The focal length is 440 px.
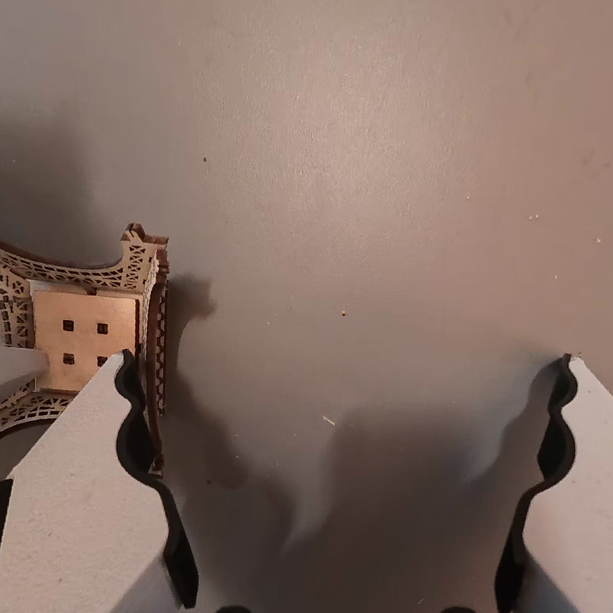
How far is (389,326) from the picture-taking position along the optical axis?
0.477ft

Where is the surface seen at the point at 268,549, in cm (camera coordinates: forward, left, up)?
(15.2, 1.4, -9.2)

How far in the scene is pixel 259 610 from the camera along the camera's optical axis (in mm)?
152

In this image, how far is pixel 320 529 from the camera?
149 mm

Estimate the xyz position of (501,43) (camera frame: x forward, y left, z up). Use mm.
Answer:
(140, -59, 75)

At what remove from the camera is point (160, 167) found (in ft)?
0.516

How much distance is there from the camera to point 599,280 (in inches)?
5.31

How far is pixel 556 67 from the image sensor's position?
13.8 cm

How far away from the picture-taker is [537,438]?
0.450 feet

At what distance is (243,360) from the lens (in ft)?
0.503

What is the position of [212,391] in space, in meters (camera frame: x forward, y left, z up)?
(0.155, 0.033, -0.032)

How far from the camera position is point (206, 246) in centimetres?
15.5
